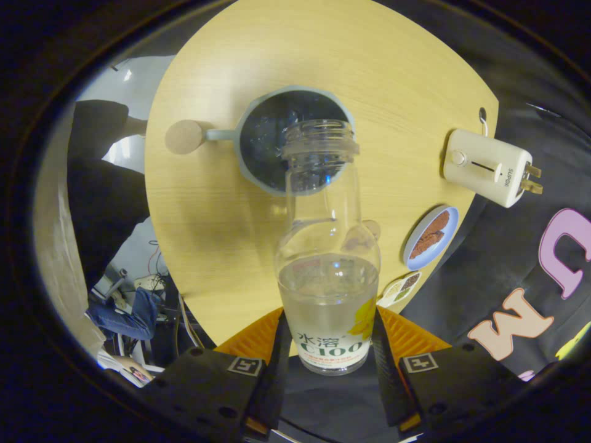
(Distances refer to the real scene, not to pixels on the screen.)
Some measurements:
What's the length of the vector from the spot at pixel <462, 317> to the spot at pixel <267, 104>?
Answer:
100.1 cm.
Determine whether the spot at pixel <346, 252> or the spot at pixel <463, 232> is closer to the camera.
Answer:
The spot at pixel <346, 252>.
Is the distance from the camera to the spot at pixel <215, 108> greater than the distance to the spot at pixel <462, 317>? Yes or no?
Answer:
No.
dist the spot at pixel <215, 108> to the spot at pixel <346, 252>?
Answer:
23.5 cm.
